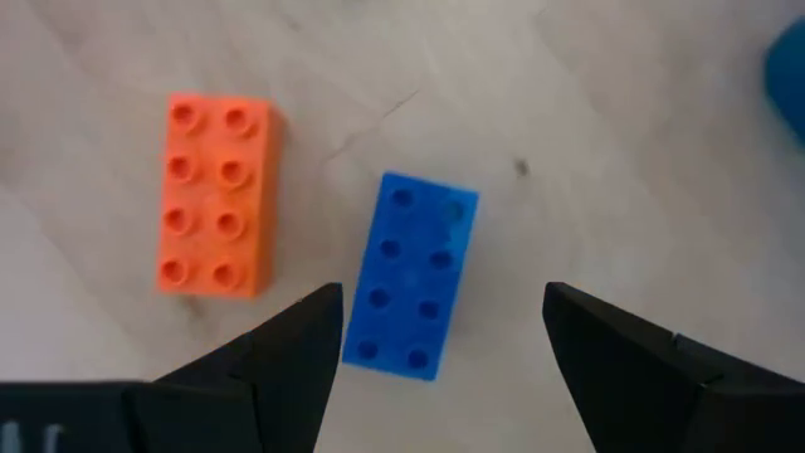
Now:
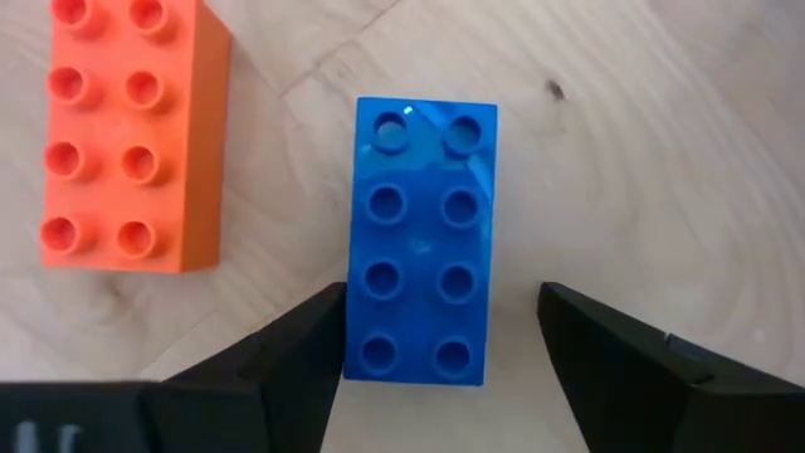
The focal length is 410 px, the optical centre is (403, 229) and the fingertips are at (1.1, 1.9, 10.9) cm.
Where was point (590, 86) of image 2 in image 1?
[547, 165]
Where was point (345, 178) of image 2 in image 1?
[365, 224]
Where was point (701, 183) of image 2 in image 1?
[624, 234]
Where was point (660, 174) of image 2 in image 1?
[595, 227]
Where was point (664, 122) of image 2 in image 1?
[599, 191]
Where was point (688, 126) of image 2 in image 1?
[616, 195]
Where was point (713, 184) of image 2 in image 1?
[633, 235]
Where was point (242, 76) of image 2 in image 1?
[291, 149]
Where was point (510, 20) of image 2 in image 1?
[491, 118]
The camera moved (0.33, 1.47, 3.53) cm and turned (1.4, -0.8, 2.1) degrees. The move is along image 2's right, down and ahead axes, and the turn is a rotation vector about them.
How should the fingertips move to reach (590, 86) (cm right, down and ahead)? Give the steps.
Same point in image 1: (547, 165)
Lens distortion: small
Without the rotation = (547, 165) rotated by (-1.4, 0.8, -2.1) degrees = (551, 170)
Parallax in y = 170 - 86 = 84 px
Pixels from centre = 170 - 229 = -59 px
Depth = (focal length * move down - pixels from centre * move ahead) / parallax = (410 * 1.47 - (-59) * 3.53) / 84 = (602.7 - (-208.27)) / 84 = 810.97 / 84 = 9.7 cm
Right of the camera = (x - centre x) * depth / focal length = (590 - 403) * 9.7 / 410 = 4.4 cm
Down from the camera = (y - centre y) * depth / focal length = (86 - 229) * 9.7 / 410 = -3.4 cm
From the fingertips = (right, down, depth) - fingertips = (4.4, -3.4, 9.7) - (1.1, 1.9, 10.9) = (3.3, -5.3, -1.2) cm
Between the fingers? no
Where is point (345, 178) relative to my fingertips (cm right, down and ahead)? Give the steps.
Same point in image 1: (365, 224)
Lens distortion: small
Without the rotation = (365, 224) rotated by (-1.4, 0.8, -2.1) degrees = (371, 235)
Parallax in y = 235 - 178 = 57 px
Pixels from centre = 235 - 229 = 6 px
Depth = (focal length * move down - pixels from centre * move ahead) / parallax = (410 * 1.47 - 6 * 3.53) / 57 = (602.7 - 21.18) / 57 = 581.52 / 57 = 10.2 cm
Right of the camera = (x - centre x) * depth / focal length = (345 - 403) * 10.2 / 410 = -1.4 cm
Down from the camera = (y - centre y) * depth / focal length = (178 - 229) * 10.2 / 410 = -1.3 cm
From the fingertips = (right, down, depth) - fingertips = (-1.4, -1.3, 10.2) - (1.1, 1.9, 10.9) = (-2.5, -3.2, -0.7) cm
Between the fingers? no
